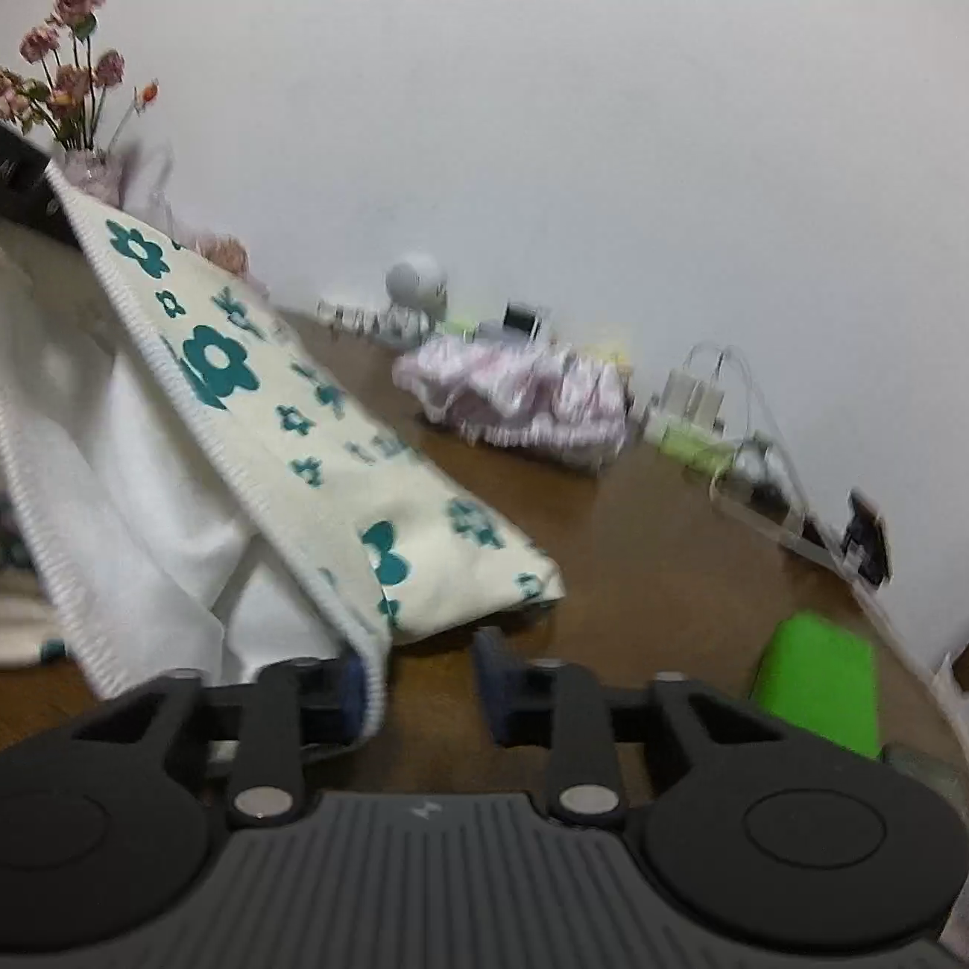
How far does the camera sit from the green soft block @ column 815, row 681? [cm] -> 19.8 centimetres.
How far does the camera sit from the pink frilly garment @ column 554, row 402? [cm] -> 41.3 centimetres.
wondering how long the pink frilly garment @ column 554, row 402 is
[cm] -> 19.2 centimetres.
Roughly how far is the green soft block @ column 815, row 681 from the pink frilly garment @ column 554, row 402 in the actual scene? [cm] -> 27.8 centimetres.
